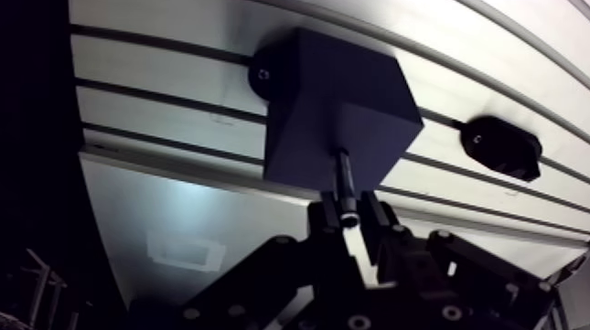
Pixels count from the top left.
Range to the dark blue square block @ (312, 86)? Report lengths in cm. Roughly 17.6 cm from the viewpoint.
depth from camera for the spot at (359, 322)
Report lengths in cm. It's about 8.0 cm away.
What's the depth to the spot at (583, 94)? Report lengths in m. I'd say 0.242 m.
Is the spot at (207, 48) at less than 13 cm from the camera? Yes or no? No
